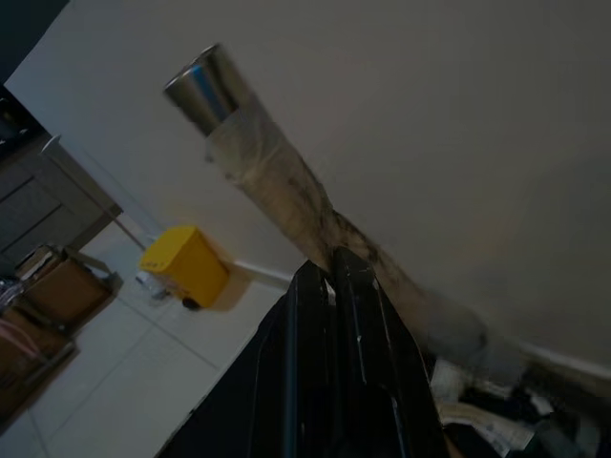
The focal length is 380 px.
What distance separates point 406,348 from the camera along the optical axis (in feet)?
0.241

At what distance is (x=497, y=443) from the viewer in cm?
68.0

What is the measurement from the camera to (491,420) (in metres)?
0.702

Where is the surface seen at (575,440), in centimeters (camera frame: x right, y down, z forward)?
(46.0, 35.9, 65.1)

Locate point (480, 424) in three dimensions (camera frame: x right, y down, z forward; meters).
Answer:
(0.323, 0.359, 0.703)

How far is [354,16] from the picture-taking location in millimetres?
430

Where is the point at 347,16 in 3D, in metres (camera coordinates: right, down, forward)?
(0.046, -0.246, 0.435)

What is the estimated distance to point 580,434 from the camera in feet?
2.145

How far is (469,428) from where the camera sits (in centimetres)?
72.3

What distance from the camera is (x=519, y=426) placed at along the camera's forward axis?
2.258ft

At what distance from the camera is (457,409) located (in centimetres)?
72.4

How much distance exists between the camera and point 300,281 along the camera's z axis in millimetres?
89
